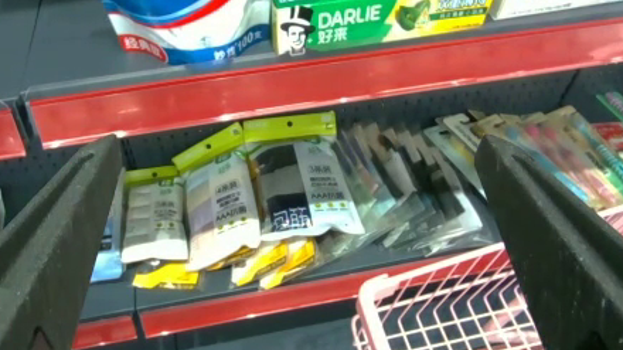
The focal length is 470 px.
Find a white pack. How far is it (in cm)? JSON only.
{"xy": [153, 228], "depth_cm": 67.9}
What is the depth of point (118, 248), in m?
0.664
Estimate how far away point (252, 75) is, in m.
0.358
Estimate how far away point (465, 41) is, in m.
0.378
